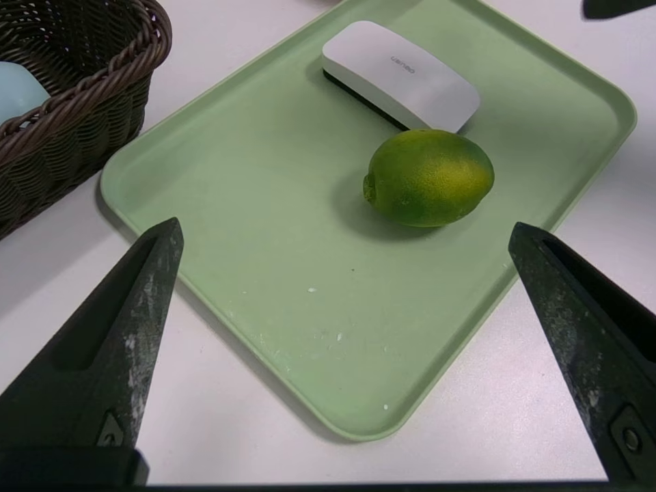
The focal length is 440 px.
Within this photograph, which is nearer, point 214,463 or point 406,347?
point 214,463

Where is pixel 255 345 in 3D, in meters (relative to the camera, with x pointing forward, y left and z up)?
(0.276, 0.046, -0.063)

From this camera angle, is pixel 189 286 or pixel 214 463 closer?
pixel 214 463

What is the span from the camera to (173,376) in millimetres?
265

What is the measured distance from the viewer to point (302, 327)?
284mm

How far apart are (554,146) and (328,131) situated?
188mm

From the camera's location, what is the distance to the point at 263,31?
0.400m

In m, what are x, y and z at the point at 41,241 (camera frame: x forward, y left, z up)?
(0.294, 0.197, 0.003)

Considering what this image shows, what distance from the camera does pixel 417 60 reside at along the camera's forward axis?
35.2cm

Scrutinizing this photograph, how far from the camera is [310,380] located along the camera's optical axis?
270 mm

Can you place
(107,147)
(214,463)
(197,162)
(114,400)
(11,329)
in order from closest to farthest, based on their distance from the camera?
(114,400)
(214,463)
(11,329)
(107,147)
(197,162)

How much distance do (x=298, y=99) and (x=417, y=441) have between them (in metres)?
0.270

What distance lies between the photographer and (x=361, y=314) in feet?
0.956

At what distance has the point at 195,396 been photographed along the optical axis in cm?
26.2

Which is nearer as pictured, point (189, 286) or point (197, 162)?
point (189, 286)

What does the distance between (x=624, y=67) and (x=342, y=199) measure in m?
0.314

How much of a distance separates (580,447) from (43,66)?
1.542 feet

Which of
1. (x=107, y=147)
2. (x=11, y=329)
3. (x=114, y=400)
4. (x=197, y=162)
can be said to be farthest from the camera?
(x=197, y=162)

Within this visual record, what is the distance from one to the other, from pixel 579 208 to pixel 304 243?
217 mm

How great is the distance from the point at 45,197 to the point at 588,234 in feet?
1.283

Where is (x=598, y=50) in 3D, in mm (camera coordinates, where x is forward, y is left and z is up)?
(429, -260, 188)

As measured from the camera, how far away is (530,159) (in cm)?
36.1

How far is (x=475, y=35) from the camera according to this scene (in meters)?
0.420
